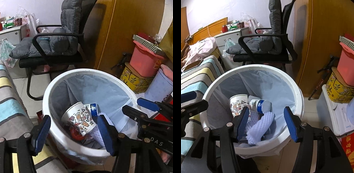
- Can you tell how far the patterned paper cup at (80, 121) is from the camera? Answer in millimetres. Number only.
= 215
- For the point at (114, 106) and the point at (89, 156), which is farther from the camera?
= point at (114, 106)
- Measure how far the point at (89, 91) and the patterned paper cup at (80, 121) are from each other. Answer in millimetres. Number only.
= 125
